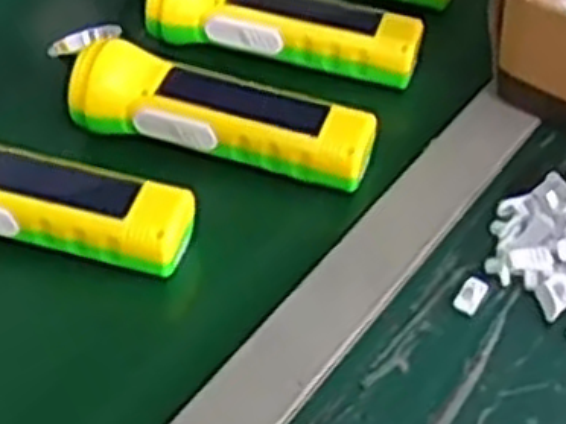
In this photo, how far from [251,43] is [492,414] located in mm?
278

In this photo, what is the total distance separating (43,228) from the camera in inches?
20.55

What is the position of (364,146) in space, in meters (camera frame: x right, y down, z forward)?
(0.043, -0.035, 0.564)

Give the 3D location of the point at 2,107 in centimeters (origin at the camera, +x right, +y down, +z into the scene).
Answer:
(-27.4, -10.2, 104.0)

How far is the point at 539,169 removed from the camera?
0.571 metres

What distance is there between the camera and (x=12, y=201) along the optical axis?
52.1cm

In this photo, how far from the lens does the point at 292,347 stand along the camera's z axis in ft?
1.595

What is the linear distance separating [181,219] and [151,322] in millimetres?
75

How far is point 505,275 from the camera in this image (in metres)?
0.520

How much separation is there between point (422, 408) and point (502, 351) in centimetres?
5.3

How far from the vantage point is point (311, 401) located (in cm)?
47.0

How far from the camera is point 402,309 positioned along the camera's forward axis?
0.511 m

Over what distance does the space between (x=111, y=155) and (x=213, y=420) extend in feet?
0.637

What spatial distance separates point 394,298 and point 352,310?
2.3 cm

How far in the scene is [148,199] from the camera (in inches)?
20.49

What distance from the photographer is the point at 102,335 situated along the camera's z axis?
58.6 cm

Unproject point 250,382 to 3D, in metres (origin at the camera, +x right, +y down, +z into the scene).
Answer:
(-0.014, 0.075, 0.473)

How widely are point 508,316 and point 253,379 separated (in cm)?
12.7
